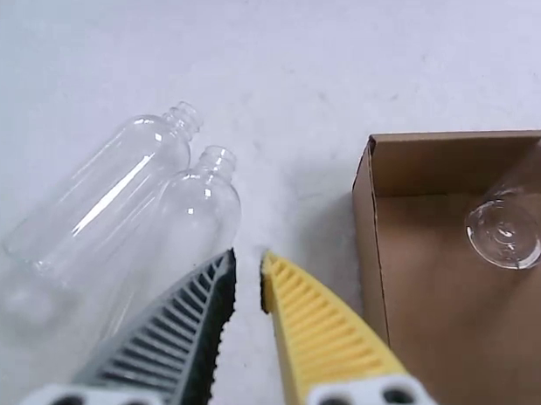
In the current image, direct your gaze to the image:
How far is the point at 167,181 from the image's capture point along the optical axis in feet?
0.79

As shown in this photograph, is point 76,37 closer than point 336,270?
No

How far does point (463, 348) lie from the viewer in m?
0.19

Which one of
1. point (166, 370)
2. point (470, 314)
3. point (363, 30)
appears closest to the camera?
point (166, 370)

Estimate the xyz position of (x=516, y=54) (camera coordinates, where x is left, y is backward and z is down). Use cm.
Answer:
(-15.7, -25.4, -9.5)

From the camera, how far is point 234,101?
0.26 metres

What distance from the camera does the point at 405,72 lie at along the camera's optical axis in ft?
0.84

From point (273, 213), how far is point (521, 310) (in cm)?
13.2

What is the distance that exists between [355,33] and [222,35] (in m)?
0.10

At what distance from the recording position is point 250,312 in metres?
0.20

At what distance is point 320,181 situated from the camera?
23.0cm

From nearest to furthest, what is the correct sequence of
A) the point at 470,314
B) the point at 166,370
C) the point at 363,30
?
the point at 166,370, the point at 470,314, the point at 363,30

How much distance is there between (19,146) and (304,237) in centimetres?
20.0

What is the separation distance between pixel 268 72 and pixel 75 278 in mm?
178

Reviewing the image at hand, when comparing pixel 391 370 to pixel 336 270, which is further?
pixel 336 270

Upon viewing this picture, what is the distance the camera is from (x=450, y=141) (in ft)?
0.59

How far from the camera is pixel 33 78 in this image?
291 millimetres

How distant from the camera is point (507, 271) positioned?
0.20m

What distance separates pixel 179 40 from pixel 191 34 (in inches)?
0.41

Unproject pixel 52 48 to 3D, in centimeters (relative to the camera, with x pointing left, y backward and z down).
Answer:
(16.8, -30.4, -11.9)

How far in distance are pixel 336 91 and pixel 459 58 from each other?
0.267 feet

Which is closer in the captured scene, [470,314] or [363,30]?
[470,314]

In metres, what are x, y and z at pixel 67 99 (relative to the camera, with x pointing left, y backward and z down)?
(0.143, -0.278, -0.072)
